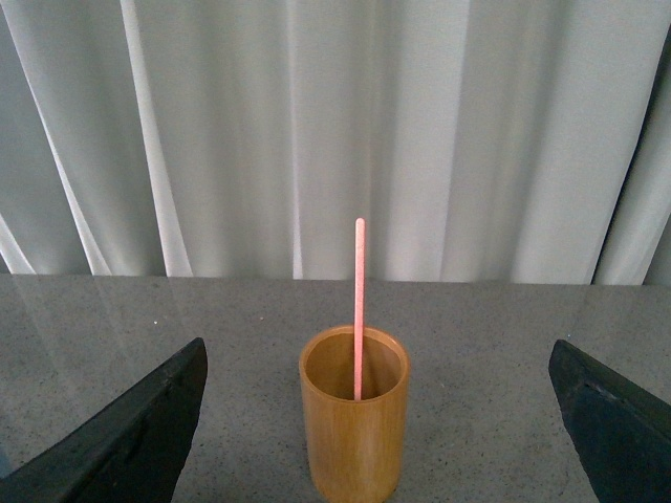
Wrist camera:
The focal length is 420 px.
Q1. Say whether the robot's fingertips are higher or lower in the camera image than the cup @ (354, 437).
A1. In the camera image, the robot's fingertips appear higher than the cup @ (354, 437).

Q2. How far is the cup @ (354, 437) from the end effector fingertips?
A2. The cup @ (354, 437) is located 8.8 in from the end effector's fingertips.

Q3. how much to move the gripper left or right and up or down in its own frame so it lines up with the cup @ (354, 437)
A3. The in-plane displacement from the gripper axis to the cup @ (354, 437) amounts to 0.2 in right and 7.5 in down.

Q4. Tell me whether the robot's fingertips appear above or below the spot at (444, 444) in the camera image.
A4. In the camera image, the robot's fingertips are above the spot at (444, 444).

